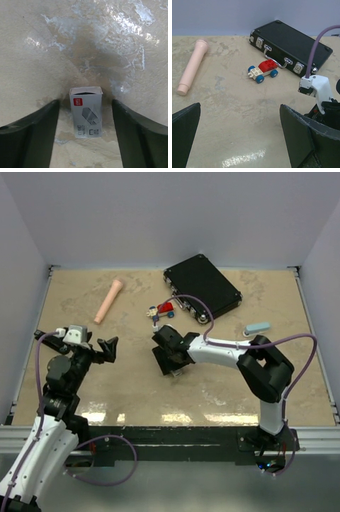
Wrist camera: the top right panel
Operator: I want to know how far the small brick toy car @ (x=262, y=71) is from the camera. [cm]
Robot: 45.3cm.
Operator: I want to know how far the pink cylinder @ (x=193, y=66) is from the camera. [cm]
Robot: 39.7cm.
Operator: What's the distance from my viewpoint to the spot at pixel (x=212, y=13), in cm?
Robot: 53.7cm.
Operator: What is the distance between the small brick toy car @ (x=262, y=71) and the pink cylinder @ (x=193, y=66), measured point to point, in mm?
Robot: 217mm.
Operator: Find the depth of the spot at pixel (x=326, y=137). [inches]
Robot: 2.7in.
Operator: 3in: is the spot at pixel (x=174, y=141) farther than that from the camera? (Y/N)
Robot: Y.
